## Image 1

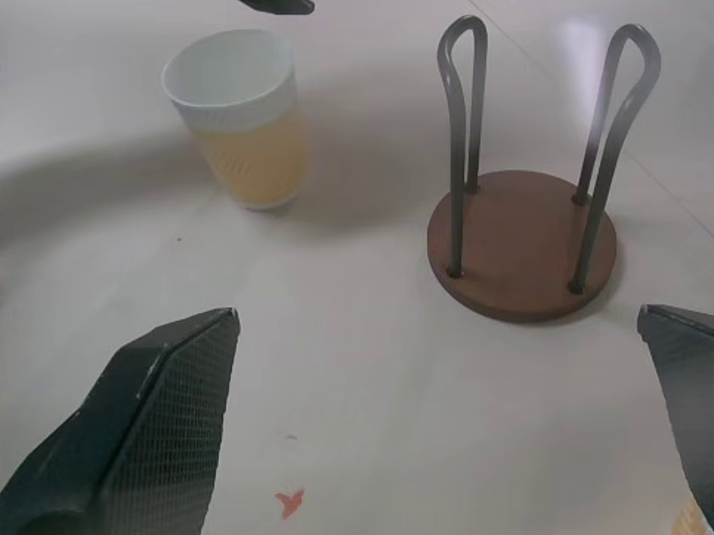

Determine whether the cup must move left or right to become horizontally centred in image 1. right
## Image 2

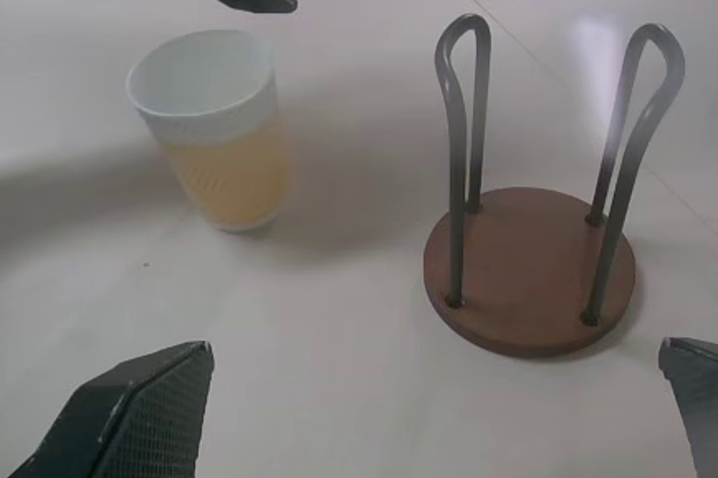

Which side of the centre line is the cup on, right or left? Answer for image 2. left
